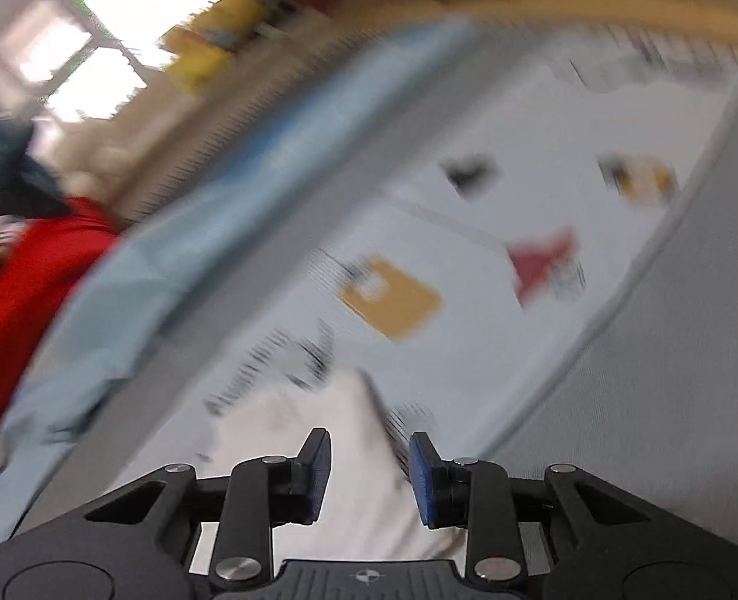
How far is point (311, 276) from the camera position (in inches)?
19.33

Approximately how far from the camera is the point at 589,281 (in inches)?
11.88

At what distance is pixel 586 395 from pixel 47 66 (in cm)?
224.3

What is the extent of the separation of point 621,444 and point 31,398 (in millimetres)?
828

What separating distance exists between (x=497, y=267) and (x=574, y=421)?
15.3cm

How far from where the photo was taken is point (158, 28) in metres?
1.546

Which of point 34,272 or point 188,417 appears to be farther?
point 34,272

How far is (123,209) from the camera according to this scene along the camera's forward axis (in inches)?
41.53

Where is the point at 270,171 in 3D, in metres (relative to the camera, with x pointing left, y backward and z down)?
(0.166, -0.714, -0.220)

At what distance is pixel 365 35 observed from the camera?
107.5cm

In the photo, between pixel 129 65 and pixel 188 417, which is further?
pixel 129 65

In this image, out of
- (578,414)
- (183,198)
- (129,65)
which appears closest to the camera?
(578,414)

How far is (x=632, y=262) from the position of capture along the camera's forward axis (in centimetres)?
29.0

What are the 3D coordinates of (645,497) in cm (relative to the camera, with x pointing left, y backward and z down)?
(-15.6, -19.3, 10.7)

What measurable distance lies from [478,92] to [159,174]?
87.6 centimetres

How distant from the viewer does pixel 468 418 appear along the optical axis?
0.945 ft

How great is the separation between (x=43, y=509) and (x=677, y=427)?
0.849 meters

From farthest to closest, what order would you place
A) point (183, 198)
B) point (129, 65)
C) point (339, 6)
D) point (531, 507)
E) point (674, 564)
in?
point (129, 65)
point (339, 6)
point (183, 198)
point (531, 507)
point (674, 564)

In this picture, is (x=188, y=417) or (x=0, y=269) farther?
(x=0, y=269)

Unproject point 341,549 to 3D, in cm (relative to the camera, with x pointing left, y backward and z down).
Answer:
(2.0, -27.0, 17.2)

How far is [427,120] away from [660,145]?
12.99 inches

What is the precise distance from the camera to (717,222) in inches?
10.38

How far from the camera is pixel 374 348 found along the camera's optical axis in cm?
37.3
